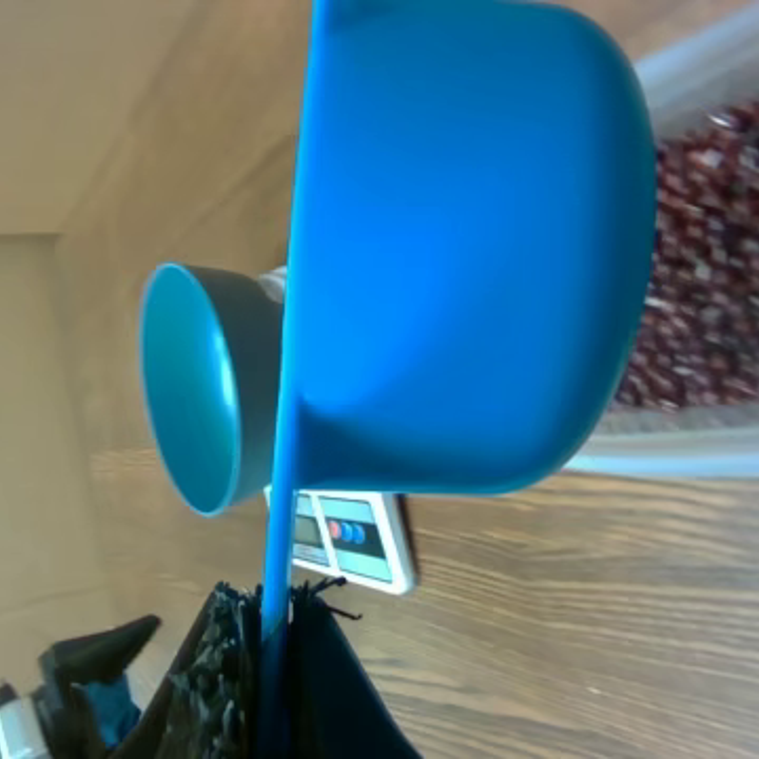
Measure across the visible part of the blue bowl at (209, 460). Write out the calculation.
True span ≈ 15.8 cm
Opposite edges: (211, 268), (211, 515)
Span in the image = 515 − 268 = 247 px
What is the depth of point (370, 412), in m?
0.086
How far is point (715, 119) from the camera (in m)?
0.206
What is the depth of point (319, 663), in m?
0.069
